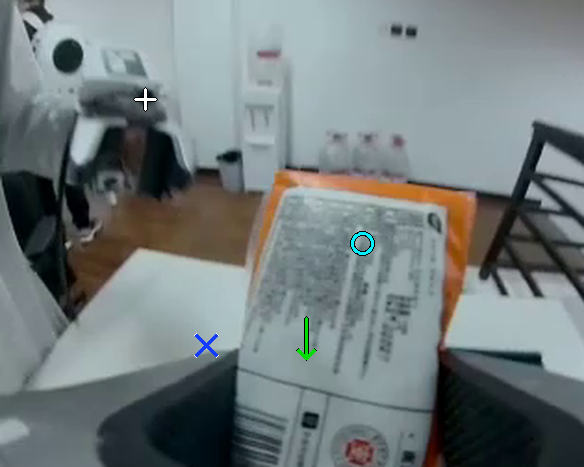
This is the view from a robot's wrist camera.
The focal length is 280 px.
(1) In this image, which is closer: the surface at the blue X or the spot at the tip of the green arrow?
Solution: The spot at the tip of the green arrow
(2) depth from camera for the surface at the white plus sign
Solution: 11.3 inches
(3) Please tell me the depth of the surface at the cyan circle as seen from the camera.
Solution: 3.4 inches
